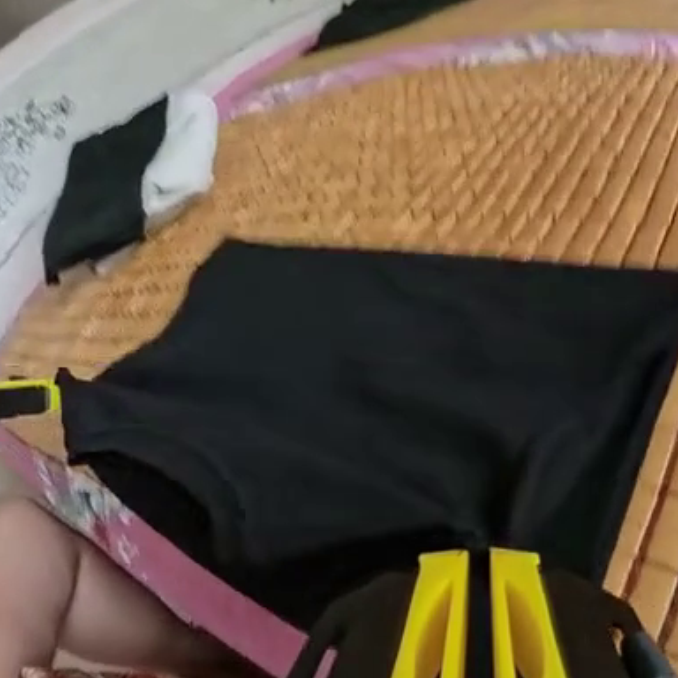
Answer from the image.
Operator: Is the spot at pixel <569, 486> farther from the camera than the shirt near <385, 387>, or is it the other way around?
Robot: That's the shirt near <385, 387>.
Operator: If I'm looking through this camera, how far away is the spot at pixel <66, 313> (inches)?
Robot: About 35.0 inches from the camera.
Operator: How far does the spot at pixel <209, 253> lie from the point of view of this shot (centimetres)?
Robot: It's roughly 67.8 centimetres from the lens.
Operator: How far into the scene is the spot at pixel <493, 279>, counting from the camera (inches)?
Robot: Somewhere near 15.1 inches.
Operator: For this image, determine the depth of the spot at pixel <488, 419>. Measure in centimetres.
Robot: About 29.0 centimetres.
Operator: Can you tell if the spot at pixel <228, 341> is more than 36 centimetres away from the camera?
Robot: Yes
